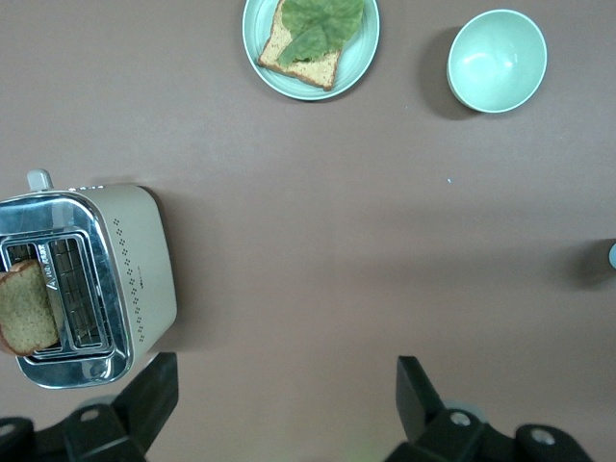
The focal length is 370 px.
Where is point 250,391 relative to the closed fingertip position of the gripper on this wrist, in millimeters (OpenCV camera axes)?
(-98, 217, 501)

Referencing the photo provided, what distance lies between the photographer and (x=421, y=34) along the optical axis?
0.56m

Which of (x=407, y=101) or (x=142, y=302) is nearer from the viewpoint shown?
(x=142, y=302)

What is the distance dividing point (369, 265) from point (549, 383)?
0.39 m

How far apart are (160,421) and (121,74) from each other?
1.940ft

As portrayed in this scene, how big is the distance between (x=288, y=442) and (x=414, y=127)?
23.38 inches

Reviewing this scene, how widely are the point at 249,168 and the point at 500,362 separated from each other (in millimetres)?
541

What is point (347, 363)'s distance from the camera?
0.65 meters

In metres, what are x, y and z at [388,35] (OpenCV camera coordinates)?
(0.116, -0.301, 0.558)

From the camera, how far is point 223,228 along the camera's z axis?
614 mm

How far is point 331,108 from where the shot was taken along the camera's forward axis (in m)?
0.58

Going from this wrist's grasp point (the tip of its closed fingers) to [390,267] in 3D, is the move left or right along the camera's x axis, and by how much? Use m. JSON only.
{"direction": "right", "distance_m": 0.142}

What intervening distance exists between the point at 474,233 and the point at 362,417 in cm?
37.9

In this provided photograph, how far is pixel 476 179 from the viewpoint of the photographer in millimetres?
593

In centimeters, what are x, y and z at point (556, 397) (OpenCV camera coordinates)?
(43.6, 28.7, 65.6)

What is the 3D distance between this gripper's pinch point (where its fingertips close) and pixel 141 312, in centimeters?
40.3

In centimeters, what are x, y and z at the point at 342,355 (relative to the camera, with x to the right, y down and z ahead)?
(5.4, 21.0, 64.9)

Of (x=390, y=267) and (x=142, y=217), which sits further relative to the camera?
(x=390, y=267)

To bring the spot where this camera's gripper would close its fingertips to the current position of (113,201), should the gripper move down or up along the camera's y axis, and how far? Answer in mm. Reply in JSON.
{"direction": "up", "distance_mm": 106}

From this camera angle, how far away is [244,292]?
2.075 ft

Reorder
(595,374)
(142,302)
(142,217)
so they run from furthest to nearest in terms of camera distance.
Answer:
(595,374) > (142,217) > (142,302)

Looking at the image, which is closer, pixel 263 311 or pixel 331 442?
pixel 263 311

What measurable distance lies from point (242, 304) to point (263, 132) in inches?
11.33

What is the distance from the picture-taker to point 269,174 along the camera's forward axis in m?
0.60

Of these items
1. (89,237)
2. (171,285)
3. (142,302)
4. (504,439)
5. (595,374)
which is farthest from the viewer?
(595,374)

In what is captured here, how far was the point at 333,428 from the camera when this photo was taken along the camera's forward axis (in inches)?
26.57

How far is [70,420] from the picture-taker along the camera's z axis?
10.4 centimetres
